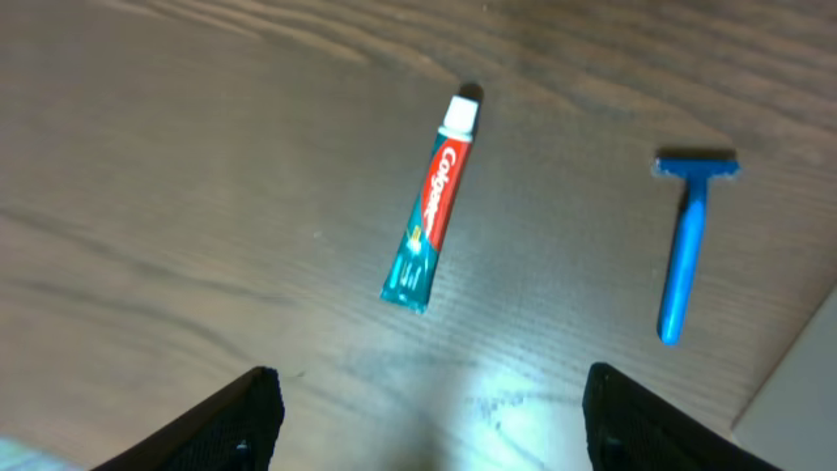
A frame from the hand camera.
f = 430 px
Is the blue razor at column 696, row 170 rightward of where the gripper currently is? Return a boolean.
True

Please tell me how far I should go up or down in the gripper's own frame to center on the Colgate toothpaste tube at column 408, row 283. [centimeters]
8.3cm down.

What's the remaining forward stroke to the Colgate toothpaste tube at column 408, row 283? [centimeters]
17.4cm.

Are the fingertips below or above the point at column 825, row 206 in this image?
Below.

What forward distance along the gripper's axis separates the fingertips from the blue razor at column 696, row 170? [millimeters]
158mm.

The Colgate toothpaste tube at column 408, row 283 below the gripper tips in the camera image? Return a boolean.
False.

